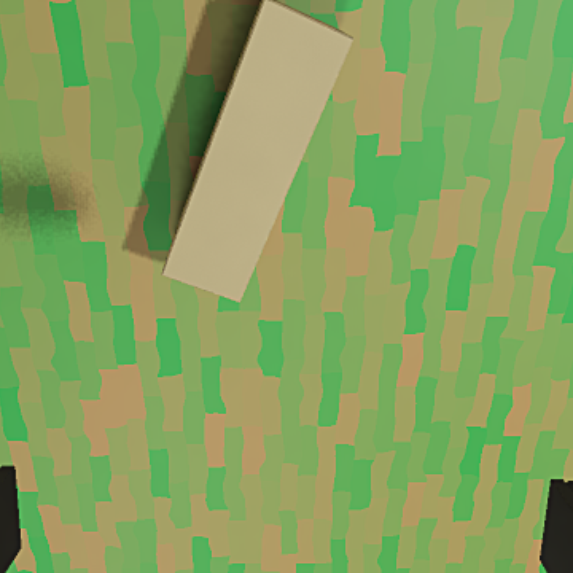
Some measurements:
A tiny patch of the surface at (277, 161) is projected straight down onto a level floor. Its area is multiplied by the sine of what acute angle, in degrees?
90°
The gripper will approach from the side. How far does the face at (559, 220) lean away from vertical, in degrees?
90°
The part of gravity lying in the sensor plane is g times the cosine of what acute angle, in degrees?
65°
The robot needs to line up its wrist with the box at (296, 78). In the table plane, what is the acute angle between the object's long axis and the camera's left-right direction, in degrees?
67°
